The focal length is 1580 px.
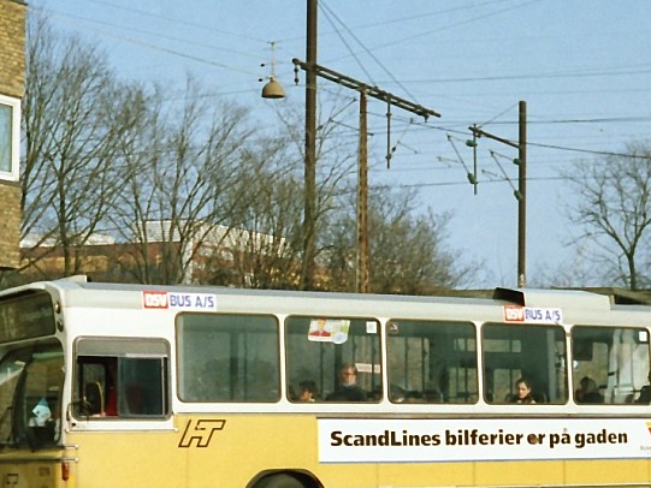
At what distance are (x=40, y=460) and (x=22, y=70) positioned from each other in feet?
45.1

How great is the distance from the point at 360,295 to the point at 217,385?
2252mm

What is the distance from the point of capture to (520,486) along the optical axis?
1920 centimetres

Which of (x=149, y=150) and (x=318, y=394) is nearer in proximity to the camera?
(x=318, y=394)

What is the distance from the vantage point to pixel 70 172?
4544cm

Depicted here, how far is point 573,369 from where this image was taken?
65.7ft

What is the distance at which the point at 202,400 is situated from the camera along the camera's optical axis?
1729cm

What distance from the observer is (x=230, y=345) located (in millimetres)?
17716

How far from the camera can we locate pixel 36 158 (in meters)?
44.9

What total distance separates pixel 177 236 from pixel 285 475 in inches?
1145

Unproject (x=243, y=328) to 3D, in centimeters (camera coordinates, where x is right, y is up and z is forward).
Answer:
(-93, -96, 1787)

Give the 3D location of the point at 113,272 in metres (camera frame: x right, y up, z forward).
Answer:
(-6.34, -0.86, 47.38)

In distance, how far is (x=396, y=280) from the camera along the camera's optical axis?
175 ft

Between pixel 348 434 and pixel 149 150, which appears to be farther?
pixel 149 150

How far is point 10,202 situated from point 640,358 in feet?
42.6

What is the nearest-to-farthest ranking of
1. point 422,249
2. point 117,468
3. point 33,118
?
point 117,468
point 33,118
point 422,249

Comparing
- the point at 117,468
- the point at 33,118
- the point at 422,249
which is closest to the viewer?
the point at 117,468

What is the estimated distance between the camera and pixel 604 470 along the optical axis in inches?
781

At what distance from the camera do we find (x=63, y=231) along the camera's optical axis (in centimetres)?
4512

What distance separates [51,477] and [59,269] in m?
34.3

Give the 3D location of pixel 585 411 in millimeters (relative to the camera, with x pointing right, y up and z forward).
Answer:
(3297, -2128, 19878)

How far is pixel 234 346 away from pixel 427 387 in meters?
2.62

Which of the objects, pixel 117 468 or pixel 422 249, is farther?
pixel 422 249
